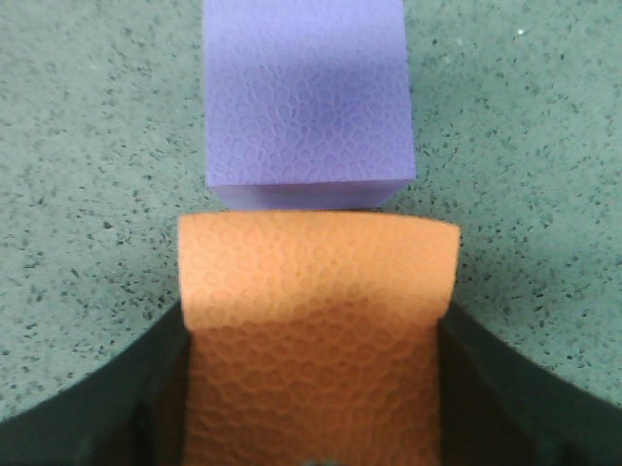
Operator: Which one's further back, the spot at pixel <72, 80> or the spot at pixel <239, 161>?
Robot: spot at pixel <72, 80>
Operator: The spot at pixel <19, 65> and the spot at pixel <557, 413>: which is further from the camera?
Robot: spot at pixel <19, 65>
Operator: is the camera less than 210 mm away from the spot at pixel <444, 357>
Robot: Yes
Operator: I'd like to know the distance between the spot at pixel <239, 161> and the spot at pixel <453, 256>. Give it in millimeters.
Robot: 66
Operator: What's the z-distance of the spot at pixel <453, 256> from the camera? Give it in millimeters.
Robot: 102
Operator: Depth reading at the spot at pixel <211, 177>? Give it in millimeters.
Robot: 135
